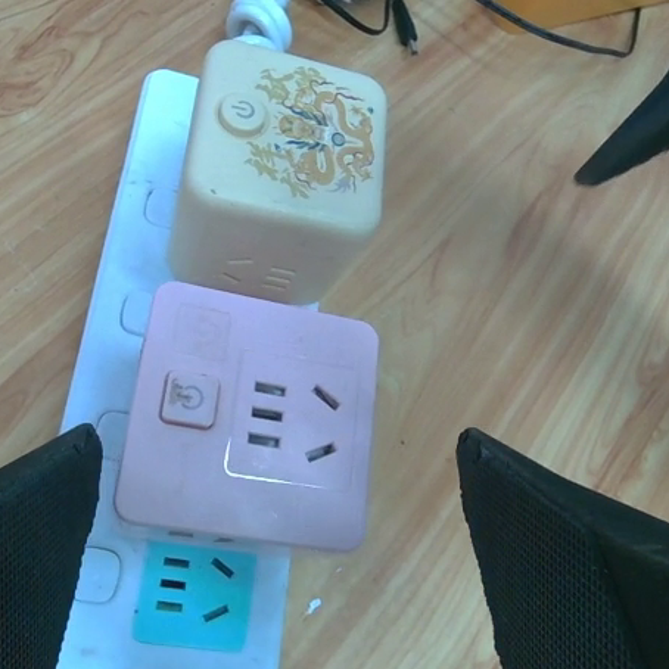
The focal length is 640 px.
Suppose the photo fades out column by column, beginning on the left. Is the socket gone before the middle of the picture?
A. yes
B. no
A
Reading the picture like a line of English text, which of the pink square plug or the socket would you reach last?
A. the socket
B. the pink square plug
B
